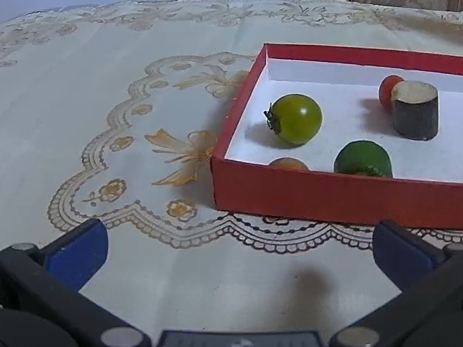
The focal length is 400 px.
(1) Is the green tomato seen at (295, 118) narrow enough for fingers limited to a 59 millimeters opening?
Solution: yes
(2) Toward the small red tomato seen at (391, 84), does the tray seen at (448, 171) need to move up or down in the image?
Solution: up
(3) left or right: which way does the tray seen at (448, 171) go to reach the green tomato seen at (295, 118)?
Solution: left
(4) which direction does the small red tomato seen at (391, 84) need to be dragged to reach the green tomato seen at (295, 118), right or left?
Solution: left
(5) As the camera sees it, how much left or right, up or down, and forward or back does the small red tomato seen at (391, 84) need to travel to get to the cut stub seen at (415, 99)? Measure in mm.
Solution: 4 to the right, 13 down, 35 back
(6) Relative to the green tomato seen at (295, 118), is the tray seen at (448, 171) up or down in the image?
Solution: down
